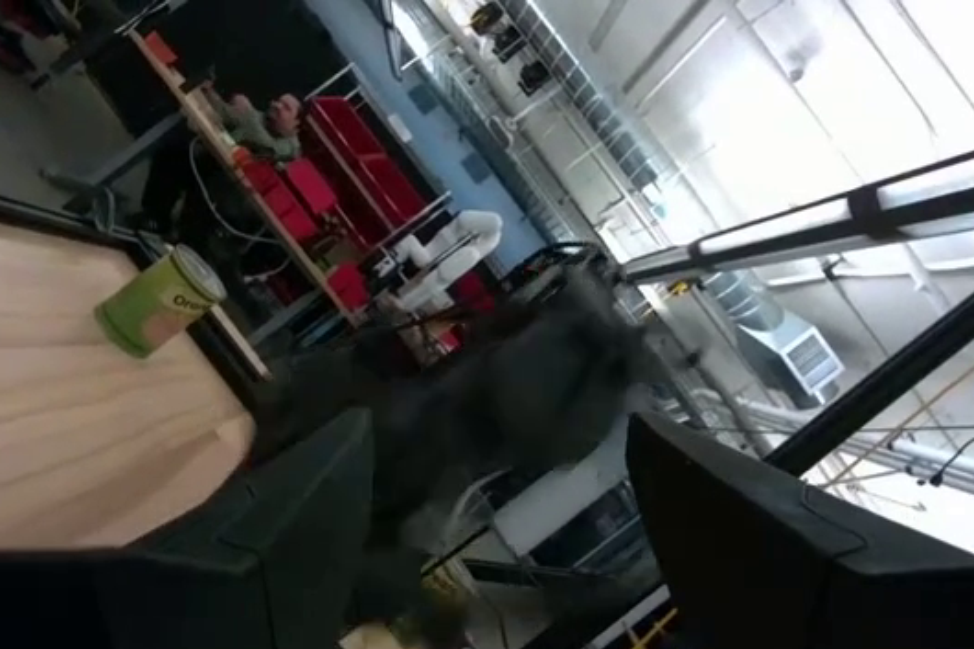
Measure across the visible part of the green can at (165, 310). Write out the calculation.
Physical span ≈ 6.5 cm
Edges: (138, 275), (180, 330)
Span in the image = √((180 - 138)² + (330 - 275)²) = 69 px
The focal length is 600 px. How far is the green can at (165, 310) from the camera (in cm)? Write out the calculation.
Distance = focal length · physical span / span in the image = 600 · 6.5 / 69 = 56.5 cm
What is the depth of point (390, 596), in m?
0.264
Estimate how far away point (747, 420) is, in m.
4.117
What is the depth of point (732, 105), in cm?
315.2
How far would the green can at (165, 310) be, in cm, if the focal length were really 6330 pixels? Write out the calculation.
Distance = focal length · physical span / span in the image = 6330 · 6.5 / 69 = 596.3 cm
